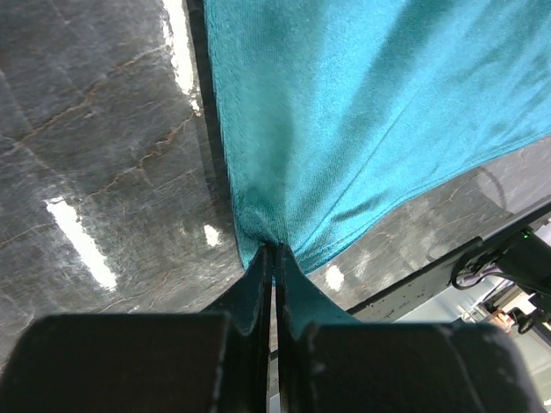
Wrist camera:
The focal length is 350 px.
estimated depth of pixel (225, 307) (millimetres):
82
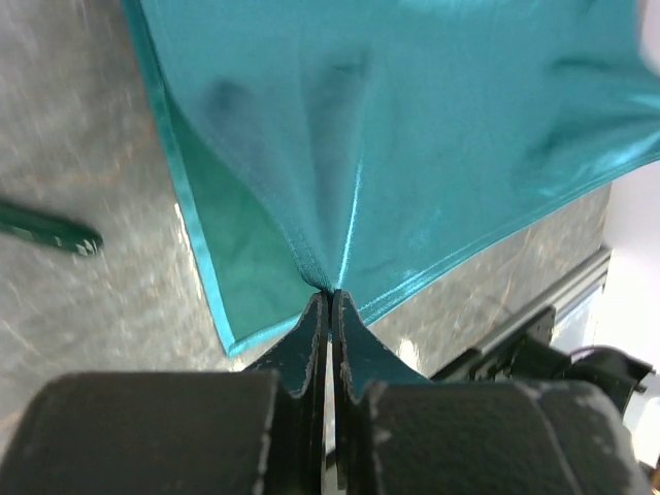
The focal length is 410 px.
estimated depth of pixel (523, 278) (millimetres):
527
